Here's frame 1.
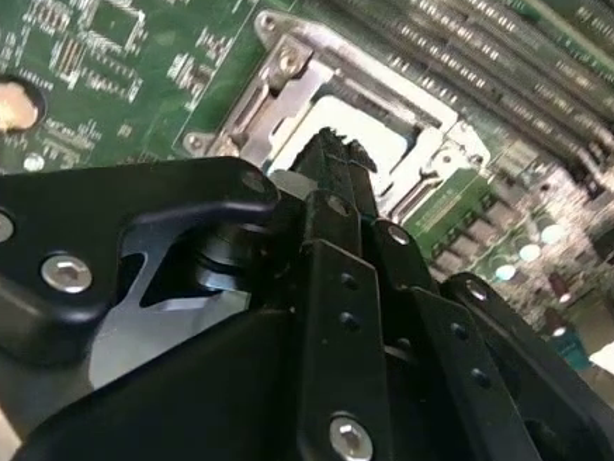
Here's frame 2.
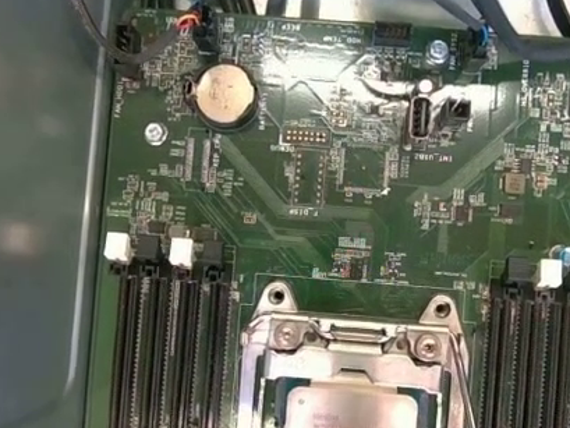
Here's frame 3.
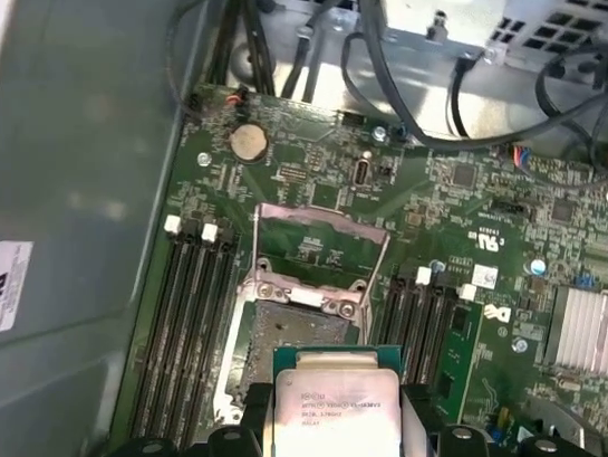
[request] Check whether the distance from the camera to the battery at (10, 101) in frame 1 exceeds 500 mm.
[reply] No.
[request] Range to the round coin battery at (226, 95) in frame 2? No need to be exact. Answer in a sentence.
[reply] The depth of the round coin battery at (226, 95) in frame 2 is 189 mm.
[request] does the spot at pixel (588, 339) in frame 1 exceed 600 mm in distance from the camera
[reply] No.
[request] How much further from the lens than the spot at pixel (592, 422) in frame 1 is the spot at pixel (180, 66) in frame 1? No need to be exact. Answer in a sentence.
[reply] Behind the spot at pixel (592, 422) in frame 1, at a greater camera distance, sits the spot at pixel (180, 66) in frame 1, by 104 mm.
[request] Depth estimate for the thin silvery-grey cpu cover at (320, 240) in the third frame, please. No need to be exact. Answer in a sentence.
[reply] The image puts the thin silvery-grey cpu cover at (320, 240) in the third frame at a depth of 248 mm.
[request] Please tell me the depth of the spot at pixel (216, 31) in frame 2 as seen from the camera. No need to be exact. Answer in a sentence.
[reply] Along the camera's viewing axis, the spot at pixel (216, 31) in frame 2 is 193 mm out.
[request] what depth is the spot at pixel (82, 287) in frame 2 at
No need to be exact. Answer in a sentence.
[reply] The distance from the camera to the spot at pixel (82, 287) in frame 2 is 187 mm.
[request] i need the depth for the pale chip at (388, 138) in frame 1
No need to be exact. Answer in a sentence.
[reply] The pale chip at (388, 138) in frame 1 is at a depth of 203 mm.
